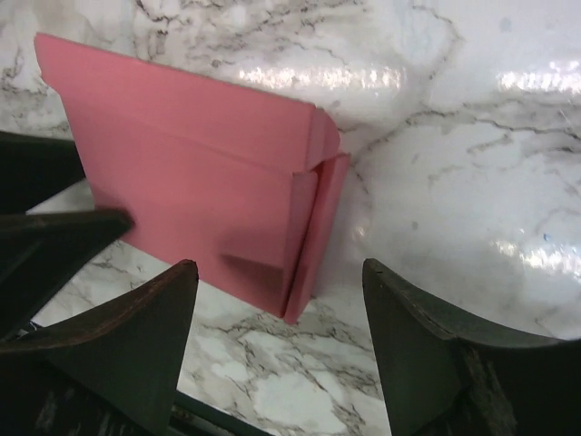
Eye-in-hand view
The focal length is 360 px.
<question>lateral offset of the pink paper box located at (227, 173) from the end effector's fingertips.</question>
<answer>For the pink paper box: 1.8 cm to the left.</answer>
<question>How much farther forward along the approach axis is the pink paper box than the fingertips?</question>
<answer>The pink paper box is 1.7 cm ahead.</answer>
